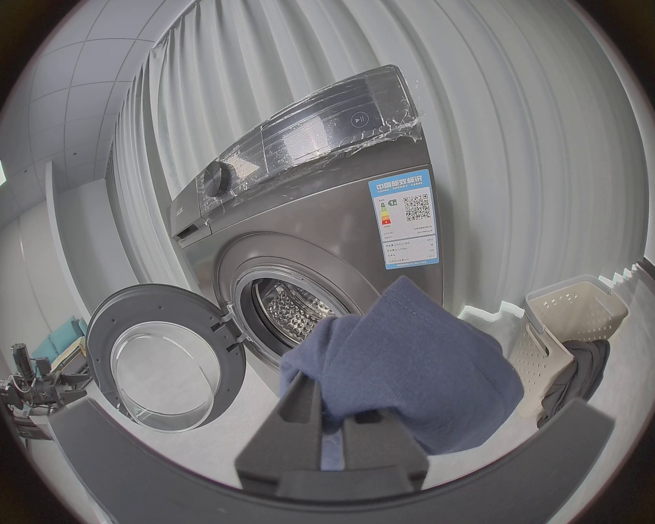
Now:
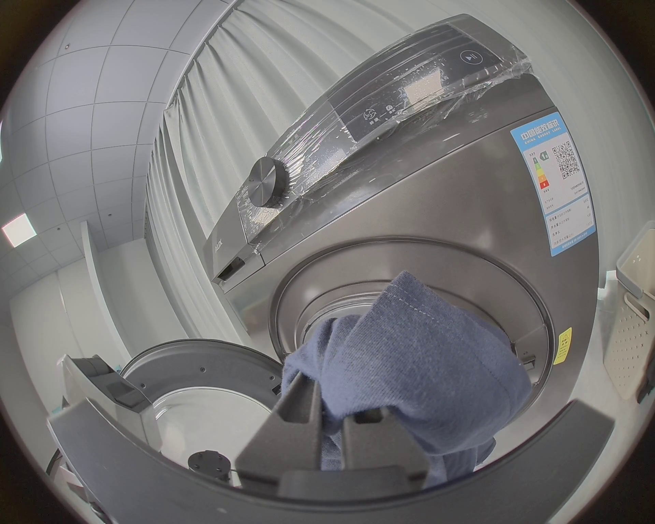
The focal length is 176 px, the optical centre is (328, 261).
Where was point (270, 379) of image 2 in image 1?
[210, 319]
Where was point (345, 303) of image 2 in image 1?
[262, 268]
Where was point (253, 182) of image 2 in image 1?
[208, 176]
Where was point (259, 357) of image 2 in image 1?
[202, 301]
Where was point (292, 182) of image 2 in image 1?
[232, 184]
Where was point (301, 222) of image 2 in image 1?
[235, 211]
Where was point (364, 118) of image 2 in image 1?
[276, 156]
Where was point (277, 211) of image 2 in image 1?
[221, 201]
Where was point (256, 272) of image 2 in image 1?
[205, 237]
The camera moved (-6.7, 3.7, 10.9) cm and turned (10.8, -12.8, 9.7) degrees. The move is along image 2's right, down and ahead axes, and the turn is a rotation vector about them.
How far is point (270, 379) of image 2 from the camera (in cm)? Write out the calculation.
Match in image 1: (210, 319)
Lens distortion: too large to triangulate
Depth by eye ≈ 29.3 cm
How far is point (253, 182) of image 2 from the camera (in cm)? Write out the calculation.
Match in image 1: (208, 176)
Lens distortion: too large to triangulate
Depth by eye ≈ 19.9 cm
